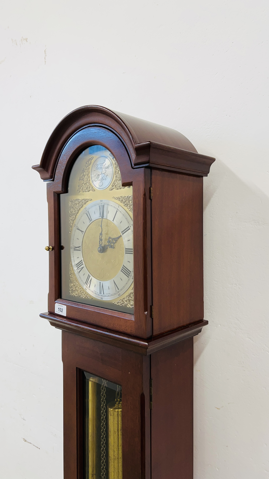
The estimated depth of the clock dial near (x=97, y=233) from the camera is 1093 millimeters.
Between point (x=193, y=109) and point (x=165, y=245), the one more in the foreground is point (x=165, y=245).
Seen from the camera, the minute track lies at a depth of 1064 millimeters.
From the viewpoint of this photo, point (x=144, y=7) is 1272 millimeters away.
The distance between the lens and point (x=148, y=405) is 1023 millimeters.
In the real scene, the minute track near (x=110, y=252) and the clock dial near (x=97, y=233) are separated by 60 millimeters, point to point.
